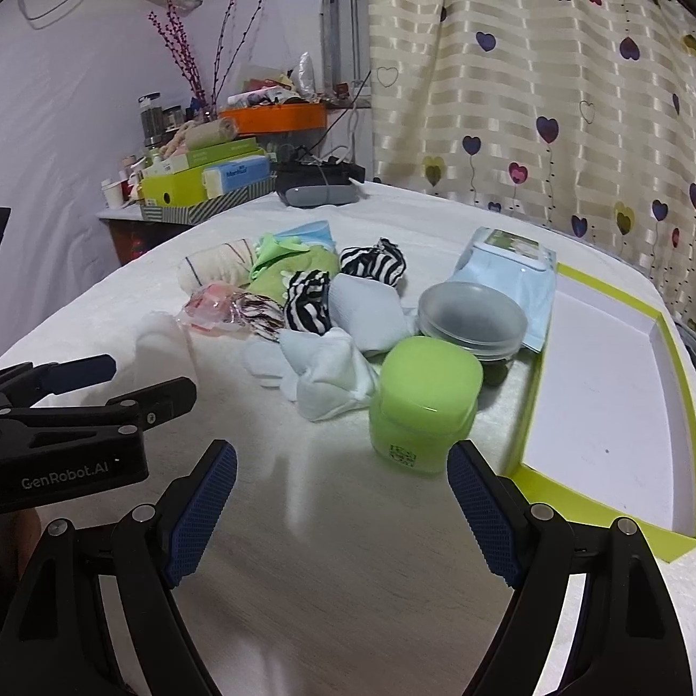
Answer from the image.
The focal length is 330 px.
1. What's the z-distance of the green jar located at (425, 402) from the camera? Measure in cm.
14 centimeters, roughly.
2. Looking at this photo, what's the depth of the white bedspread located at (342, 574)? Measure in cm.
It's roughly 13 centimeters from the lens.
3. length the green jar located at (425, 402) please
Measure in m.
About 0.07 meters, I think.
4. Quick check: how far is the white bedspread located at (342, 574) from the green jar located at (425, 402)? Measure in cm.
Straight line: 9 centimeters.
